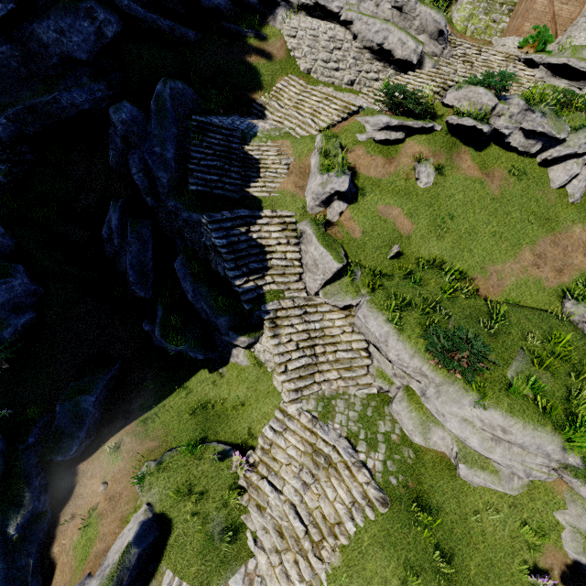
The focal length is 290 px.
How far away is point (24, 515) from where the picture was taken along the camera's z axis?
29.5 feet

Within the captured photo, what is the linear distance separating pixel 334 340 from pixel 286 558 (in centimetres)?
678

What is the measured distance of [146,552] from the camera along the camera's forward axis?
7.88m

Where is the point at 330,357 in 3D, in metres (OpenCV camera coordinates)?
(1.47, 2.50, 11.37)

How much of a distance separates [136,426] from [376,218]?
13.1 m

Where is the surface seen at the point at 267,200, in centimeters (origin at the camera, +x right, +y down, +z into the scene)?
(-113, -419, 1320)

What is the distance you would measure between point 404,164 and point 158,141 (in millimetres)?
11107

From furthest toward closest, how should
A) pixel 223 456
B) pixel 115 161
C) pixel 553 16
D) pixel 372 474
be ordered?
pixel 553 16 → pixel 115 161 → pixel 223 456 → pixel 372 474

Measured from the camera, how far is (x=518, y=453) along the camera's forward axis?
316 inches

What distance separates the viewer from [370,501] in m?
8.52

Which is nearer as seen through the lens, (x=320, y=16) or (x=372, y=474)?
(x=372, y=474)

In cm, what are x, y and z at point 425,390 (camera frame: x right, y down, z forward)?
(438, 323, 970)

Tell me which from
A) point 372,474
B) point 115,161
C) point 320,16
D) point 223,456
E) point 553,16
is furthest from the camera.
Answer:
point 553,16

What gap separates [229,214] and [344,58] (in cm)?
1318

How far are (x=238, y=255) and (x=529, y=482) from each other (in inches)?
462

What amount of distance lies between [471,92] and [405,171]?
14.0ft

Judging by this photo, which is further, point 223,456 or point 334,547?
point 223,456

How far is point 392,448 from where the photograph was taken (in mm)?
9688

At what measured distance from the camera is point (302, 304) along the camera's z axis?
11.8 m

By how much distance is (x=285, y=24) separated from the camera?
55.1 ft

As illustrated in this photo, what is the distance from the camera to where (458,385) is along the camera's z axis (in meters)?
9.05

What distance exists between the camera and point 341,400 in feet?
35.0

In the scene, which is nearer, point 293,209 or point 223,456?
point 223,456
